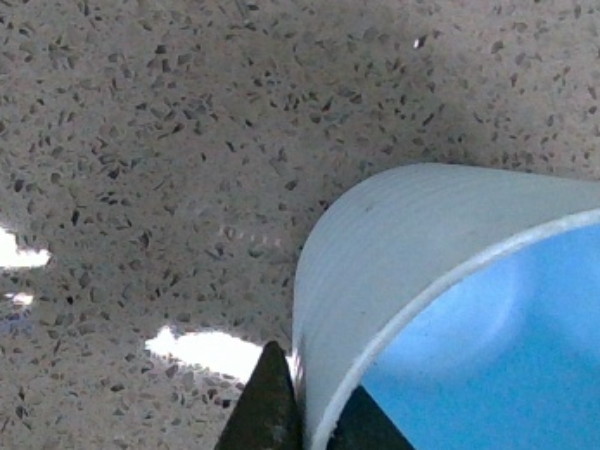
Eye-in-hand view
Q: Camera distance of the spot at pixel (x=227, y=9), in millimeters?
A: 146 millimeters
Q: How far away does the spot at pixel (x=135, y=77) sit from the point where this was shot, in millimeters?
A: 142 millimeters
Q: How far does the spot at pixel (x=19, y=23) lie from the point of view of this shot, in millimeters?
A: 134 millimeters
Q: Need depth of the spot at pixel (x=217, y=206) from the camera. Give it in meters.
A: 0.151 meters
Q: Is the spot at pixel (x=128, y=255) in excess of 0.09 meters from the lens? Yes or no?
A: Yes
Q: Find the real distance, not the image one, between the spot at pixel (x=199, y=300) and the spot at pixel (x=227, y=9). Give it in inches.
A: 2.5 inches
